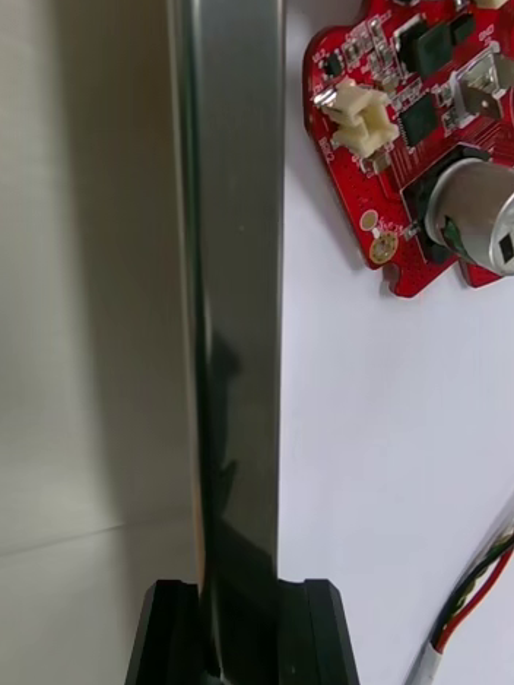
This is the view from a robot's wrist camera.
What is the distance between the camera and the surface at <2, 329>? Around 9.4cm.
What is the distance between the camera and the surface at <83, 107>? Around 8.6cm.
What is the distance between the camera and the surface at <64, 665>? Around 12.8cm.
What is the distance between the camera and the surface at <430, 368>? Around 14.3cm.
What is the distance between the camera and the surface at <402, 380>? Around 14.1cm.
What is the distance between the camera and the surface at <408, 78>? Around 10.4cm.
